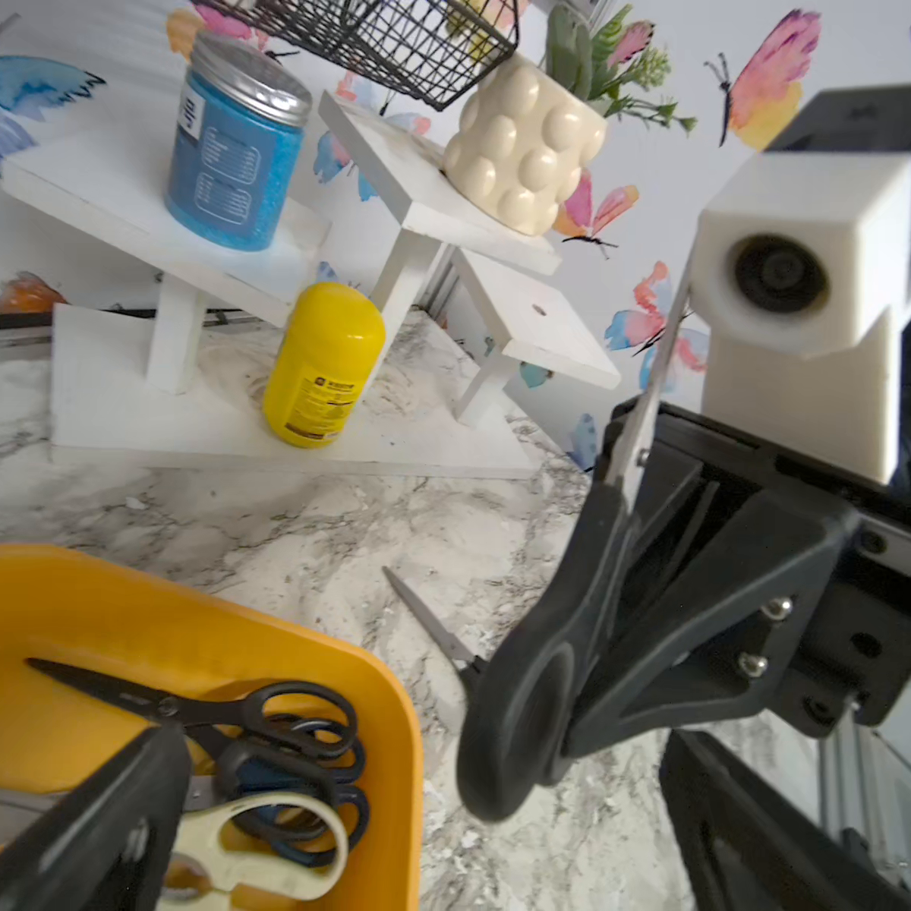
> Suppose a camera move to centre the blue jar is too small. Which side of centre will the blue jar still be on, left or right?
left
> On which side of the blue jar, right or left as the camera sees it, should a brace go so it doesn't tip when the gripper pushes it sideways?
left
